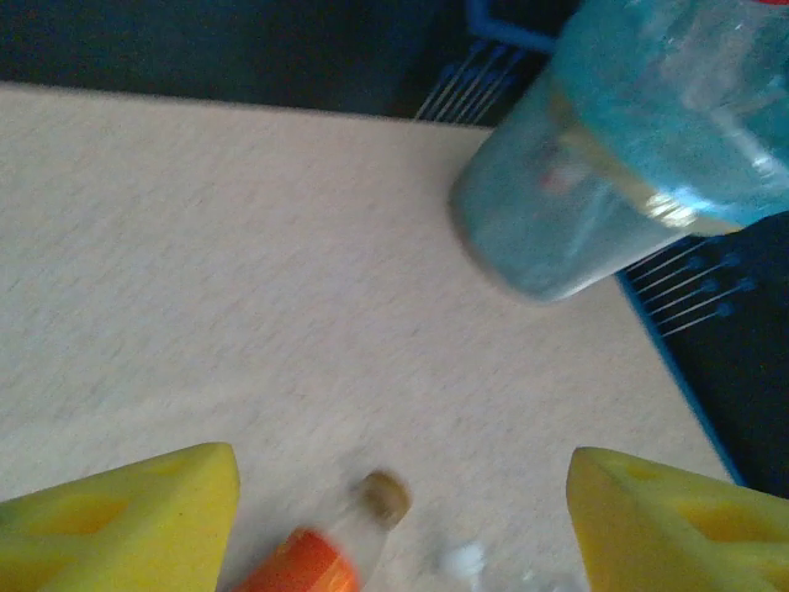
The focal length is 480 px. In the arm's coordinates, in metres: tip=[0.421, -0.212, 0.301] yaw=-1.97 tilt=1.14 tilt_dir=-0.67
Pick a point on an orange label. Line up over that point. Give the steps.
Orange label: at (305, 564)
Where the gripper would land: (174, 566)
Error right in the image ~ 0.065 m
Error up in the image ~ 0.003 m
Image right, in the arm's axes = (cos(yaw), sin(yaw)) = (cos(-1.97), sin(-1.97)) = (-0.389, -0.921)
Image up, in the arm's axes = (-sin(yaw), cos(yaw)) = (0.921, -0.389)
Move = error right * image right + error up * image up = 0.065 * (-0.389, -0.921) + 0.003 * (0.921, -0.389) = (-0.023, -0.061) m
New position = tip + move = (0.421, -0.212) + (-0.023, -0.061) = (0.398, -0.273) m
Length of the move = sqrt((-0.023)**2 + (-0.061)**2) = 0.065 m
Lined up before moving (within 0.02 m)? 0.065 >= 0.02, so no
